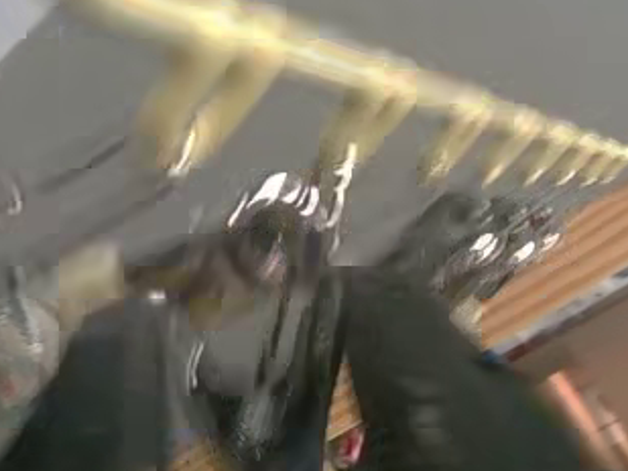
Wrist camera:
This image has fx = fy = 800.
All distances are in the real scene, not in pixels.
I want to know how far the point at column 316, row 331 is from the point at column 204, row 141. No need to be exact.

about 28 mm

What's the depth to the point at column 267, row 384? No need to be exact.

about 114 mm

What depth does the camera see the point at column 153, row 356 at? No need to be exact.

about 88 mm

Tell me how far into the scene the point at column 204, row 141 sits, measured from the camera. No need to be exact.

about 97 mm

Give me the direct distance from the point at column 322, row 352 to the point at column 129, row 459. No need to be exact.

about 37 mm

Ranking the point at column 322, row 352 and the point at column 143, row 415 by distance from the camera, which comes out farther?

the point at column 322, row 352

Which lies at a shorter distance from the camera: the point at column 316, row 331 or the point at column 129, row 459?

the point at column 129, row 459

